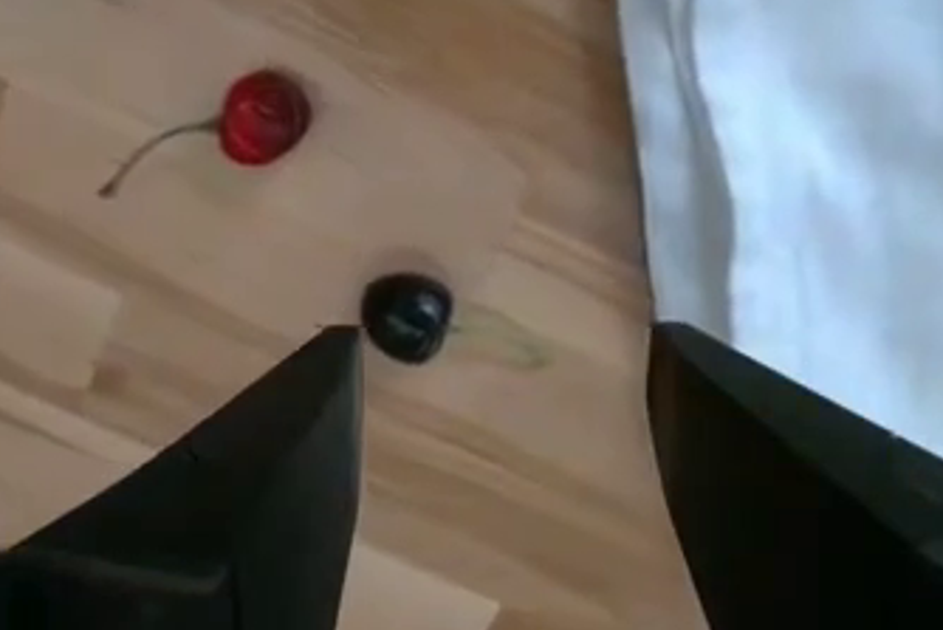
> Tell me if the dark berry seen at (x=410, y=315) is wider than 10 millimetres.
yes
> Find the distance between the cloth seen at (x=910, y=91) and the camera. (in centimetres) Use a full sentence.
The range from the camera to the cloth seen at (x=910, y=91) is 21.6 centimetres.
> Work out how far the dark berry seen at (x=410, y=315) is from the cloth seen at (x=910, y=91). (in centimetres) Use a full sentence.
A straight line from the dark berry seen at (x=410, y=315) to the cloth seen at (x=910, y=91) would be 13.3 centimetres long.
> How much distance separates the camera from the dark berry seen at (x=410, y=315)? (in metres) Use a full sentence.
From where the picture was taken, the dark berry seen at (x=410, y=315) is about 0.238 metres away.
